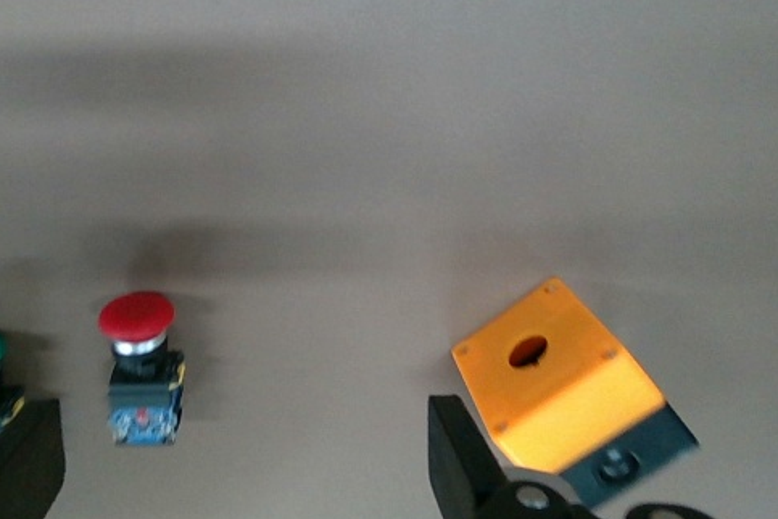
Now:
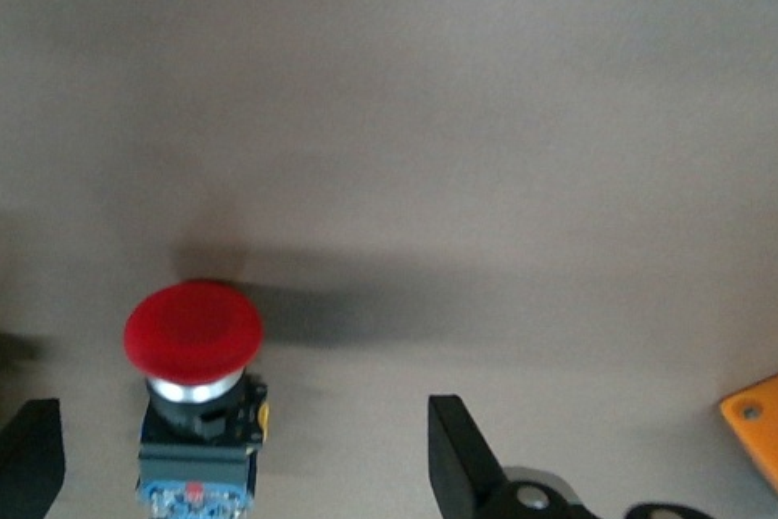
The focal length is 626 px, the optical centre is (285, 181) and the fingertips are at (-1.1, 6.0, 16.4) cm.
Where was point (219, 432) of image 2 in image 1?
[152, 373]
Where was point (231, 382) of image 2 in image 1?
[159, 341]
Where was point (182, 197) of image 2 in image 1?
[131, 244]
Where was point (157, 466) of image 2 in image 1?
[119, 400]
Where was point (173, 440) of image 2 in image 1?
[127, 381]
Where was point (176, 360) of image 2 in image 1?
[127, 329]
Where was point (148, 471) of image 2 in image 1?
[115, 404]
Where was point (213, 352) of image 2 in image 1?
[148, 323]
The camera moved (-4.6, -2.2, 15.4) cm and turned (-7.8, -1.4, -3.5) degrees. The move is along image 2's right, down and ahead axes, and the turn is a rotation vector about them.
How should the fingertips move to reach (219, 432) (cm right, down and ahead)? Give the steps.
Same point in image 1: (152, 373)
Lens distortion: small
Corrected for the turn = (152, 373) rotated by (7.8, 1.4, 3.5) degrees = (163, 275)
Parallax in y = 275 - 432 = -157 px
Pixels from centre = 275 - 181 = 94 px
Depth = (focal length * move down - pixels from centre * move ahead) / parallax = (626 * (-2.2) - 94 * 15.4) / (-157) = (-1377.2 - 1447.6) / (-157) = -2824.8 / (-157) = 18.0 cm
Right of the camera = (x - centre x) * depth / focal length = (219 - 285) * 18.0 / 626 = -1.9 cm
Down from the camera = (y - centre y) * depth / focal length = (432 - 181) * 18.0 / 626 = 7.2 cm
Offset = (right, down, depth) - fingertips = (-1.9, 7.2, 18.0) - (-1.1, 6.0, 16.4) = (-0.8, 1.2, 1.6) cm
Between the fingers? maybe
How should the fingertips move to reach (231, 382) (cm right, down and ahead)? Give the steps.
Same point in image 1: (159, 341)
Lens distortion: small
Corrected for the turn = (159, 341) rotated by (7.8, 1.4, 3.5) degrees = (171, 245)
Parallax in y = 245 - 382 = -137 px
Pixels from centre = 245 - 181 = 64 px
Depth = (focal length * move down - pixels from centre * move ahead) / parallax = (626 * (-2.2) - 64 * 15.4) / (-137) = (-1377.2 - 985.6) / (-137) = -2362.8 / (-137) = 17.2 cm
Right of the camera = (x - centre x) * depth / focal length = (231 - 285) * 17.2 / 626 = -1.5 cm
Down from the camera = (y - centre y) * depth / focal length = (382 - 181) * 17.2 / 626 = 5.5 cm
Offset = (right, down, depth) - fingertips = (-1.5, 5.5, 17.2) - (-1.1, 6.0, 16.4) = (-0.4, -0.5, 0.8) cm
Between the fingers? maybe
